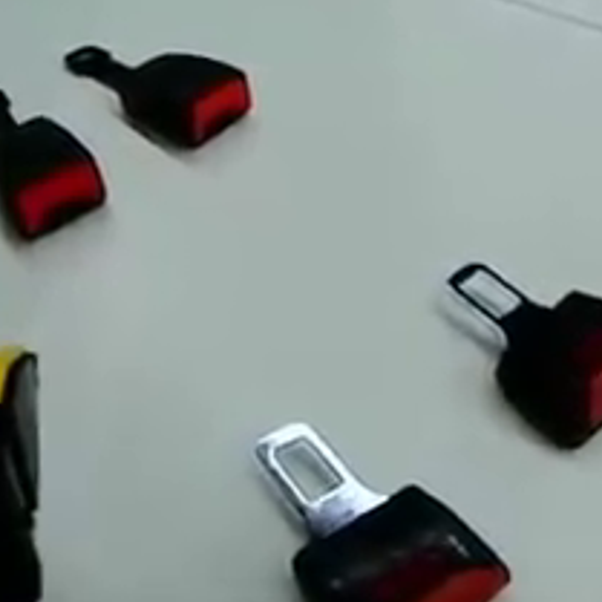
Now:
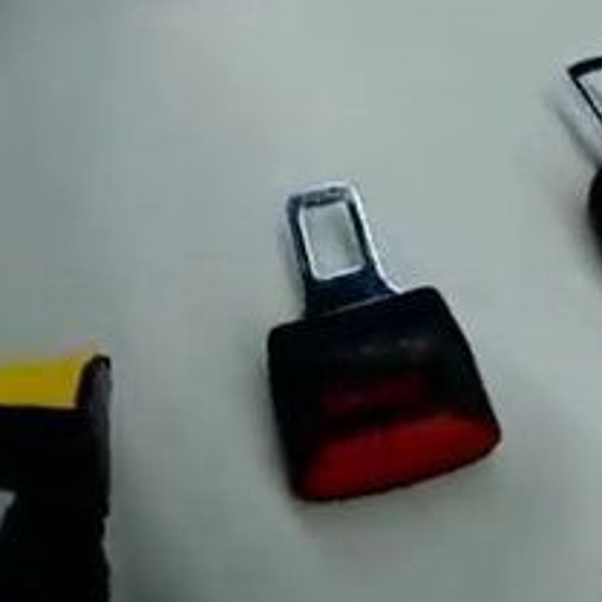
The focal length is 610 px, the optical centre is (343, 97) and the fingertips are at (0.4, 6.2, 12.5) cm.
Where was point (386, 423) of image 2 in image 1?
[423, 592]
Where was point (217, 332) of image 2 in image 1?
[242, 575]
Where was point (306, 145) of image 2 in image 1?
[241, 392]
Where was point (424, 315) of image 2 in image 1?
[417, 505]
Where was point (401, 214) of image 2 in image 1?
[350, 435]
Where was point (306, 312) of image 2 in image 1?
[312, 535]
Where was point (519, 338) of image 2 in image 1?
[483, 502]
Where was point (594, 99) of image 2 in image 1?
[478, 300]
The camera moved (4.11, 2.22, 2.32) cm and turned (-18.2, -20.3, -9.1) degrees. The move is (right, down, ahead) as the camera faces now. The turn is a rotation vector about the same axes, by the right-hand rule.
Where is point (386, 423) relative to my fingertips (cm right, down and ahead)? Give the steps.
Match in image 1: (423, 592)
Lens distortion: noticeable, but triangulation still works here
With the camera's turn undone = (423, 592) rotated by (18.2, 20.3, 9.1) degrees = (565, 376)
Shift in x = 565 − 386 = 179 px
Pixels from centre = 565 − 343 = 222 px
Depth = (focal length × move right − pixels from centre × move ahead) ÷ shift = (610 × 4.11 − 222 × 2.32) ÷ 179 = (2507.1 − 515.04) ÷ 179 = 1992.06 ÷ 179 = 11.1 cm
Right of the camera ≈ 0.9 cm
Down from the camera ≈ 6.6 cm
From the fingertips = (right, down, depth) − fingertips = (0.9, 6.6, 11.1) − (0.4, 6.2, 12.5) = (0.5, 0.4, -1.4) cm
Between the fingers? yes
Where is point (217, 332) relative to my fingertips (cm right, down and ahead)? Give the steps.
Match in image 1: (242, 575)
Lens distortion: too large to triangulate
Depth by eye ≈ 16.1 cm
Right of the camera ≈ -3.6 cm
Down from the camera ≈ 6.7 cm
From the fingertips = (right, down, depth) − fingertips = (-3.6, 6.7, 16.1) − (0.4, 6.2, 12.5) = (-4.0, 0.5, 3.6) cm
Between the fingers? no
